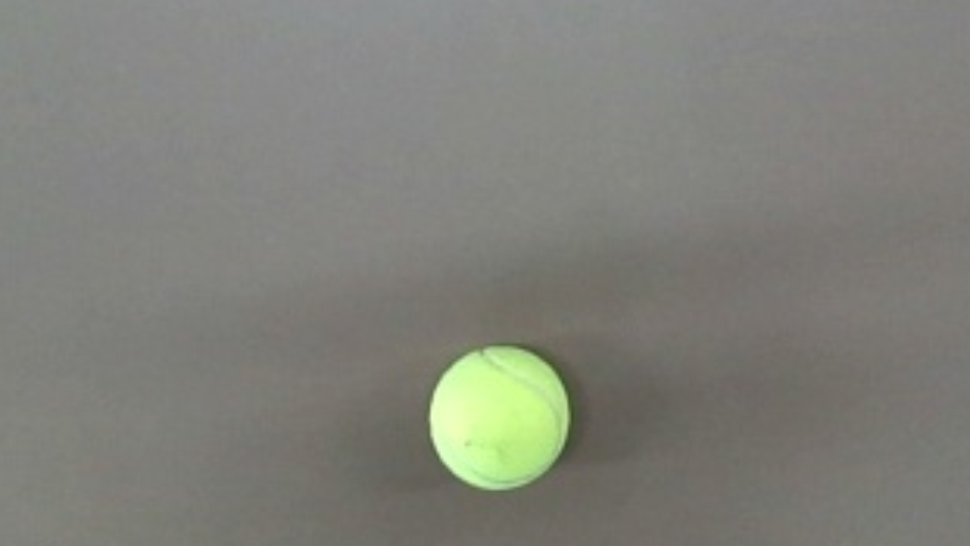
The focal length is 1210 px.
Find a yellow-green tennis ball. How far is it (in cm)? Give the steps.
Position in the image: (500, 400)
Opposite edges: (500, 347), (500, 488)
Size in pixels = 488 - 347 = 141 px
Actual size ≈ 6.4 cm
Depth = focal length × actual size / size in pixels = 1210 × 6.4 / 141 = 54.9 cm
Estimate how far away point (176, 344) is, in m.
0.586
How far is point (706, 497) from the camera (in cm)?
59.4
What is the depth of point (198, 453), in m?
0.593
